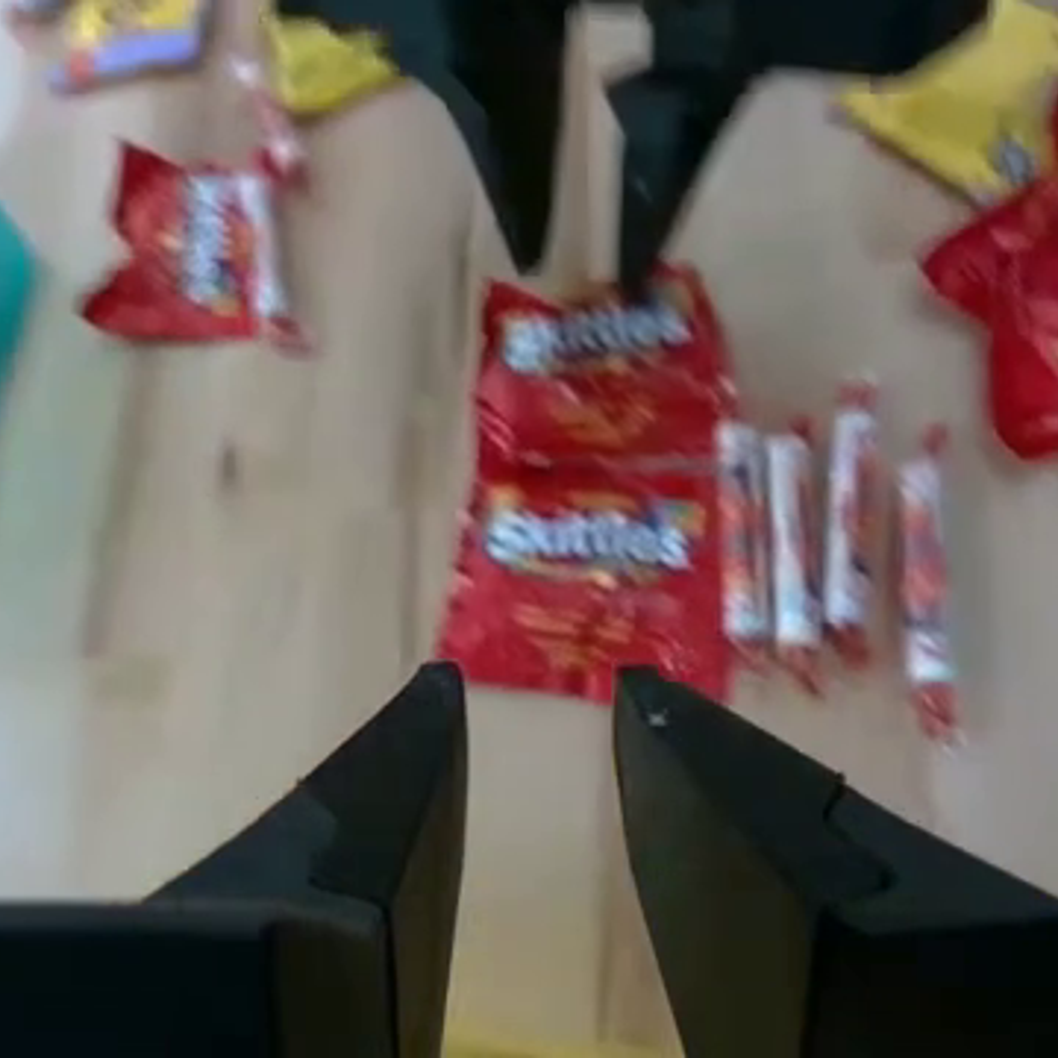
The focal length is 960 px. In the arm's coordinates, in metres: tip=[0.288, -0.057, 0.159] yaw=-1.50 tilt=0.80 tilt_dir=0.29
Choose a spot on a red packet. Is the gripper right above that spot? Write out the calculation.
Red packet: at (195, 292)
Going straight down, the gripper lands at: (632, 856)
Error right in the image ~ -0.146 m
Error up in the image ~ 0.204 m
Image right, in the arm's axes = (cos(yaw), sin(yaw)) = (cos(-1.50), sin(-1.50)) = (0.071, -0.997)
Image up, in the arm's axes = (-sin(yaw), cos(yaw)) = (0.997, 0.071)
Move = error right * image right + error up * image up = -0.146 * (0.071, -0.997) + 0.204 * (0.997, 0.071) = (0.193, 0.160) m
Goal = tip + move = (0.288, -0.057) + (0.193, 0.160) = (0.481, 0.103) m
Distance to move = sqrt(0.193**2 + 0.160**2) = 0.251 m
Lined up (within 0.02 m)? 0.251 >= 0.02, so no
